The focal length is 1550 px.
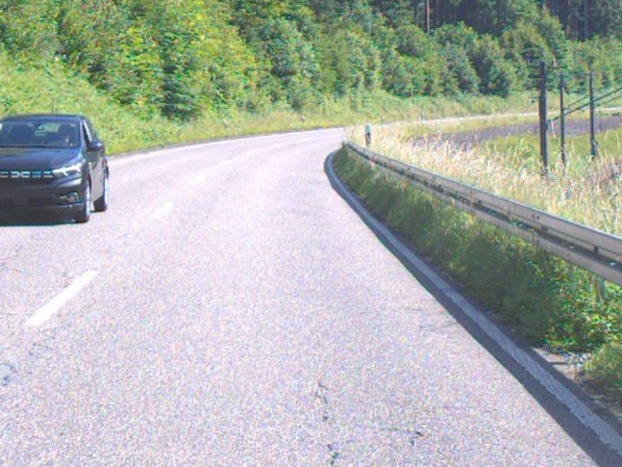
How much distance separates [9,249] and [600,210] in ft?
28.2

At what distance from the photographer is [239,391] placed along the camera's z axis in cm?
898

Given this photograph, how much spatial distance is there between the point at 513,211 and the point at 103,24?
58029mm

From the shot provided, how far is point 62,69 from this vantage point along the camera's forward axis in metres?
62.0

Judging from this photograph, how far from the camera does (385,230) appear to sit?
21.8 m

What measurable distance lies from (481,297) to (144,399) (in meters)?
5.69

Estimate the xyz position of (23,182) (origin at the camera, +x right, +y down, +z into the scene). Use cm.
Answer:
(-419, -71, 2253)

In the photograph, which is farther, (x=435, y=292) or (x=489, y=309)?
(x=435, y=292)

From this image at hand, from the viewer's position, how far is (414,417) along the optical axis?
27.3 ft

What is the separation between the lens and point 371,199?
28731 mm

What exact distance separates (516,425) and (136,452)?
2.01 meters

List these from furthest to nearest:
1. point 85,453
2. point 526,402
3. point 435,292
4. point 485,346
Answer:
point 435,292 > point 485,346 > point 526,402 > point 85,453

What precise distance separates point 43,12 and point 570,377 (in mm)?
48903

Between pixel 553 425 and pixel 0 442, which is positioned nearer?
pixel 0 442

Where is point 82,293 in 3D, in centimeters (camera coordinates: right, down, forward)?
(-201, 50, 1365)

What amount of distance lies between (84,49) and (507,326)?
2216 inches

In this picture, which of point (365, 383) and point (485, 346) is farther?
point (485, 346)

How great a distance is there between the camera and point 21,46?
53.5 meters

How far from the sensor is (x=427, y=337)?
1123 centimetres

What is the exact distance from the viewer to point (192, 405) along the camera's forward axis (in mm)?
8433

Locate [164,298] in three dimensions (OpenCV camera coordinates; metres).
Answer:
(-1.26, 0.53, 13.45)

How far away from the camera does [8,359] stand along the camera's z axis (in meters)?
9.82

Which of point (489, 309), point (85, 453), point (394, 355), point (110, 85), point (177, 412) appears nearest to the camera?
point (85, 453)
